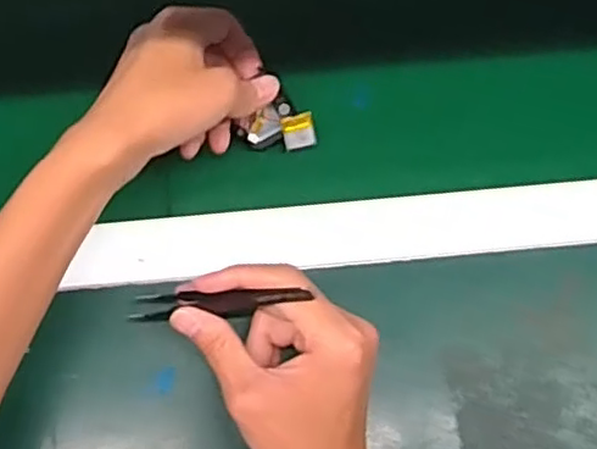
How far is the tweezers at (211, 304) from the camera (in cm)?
39.4
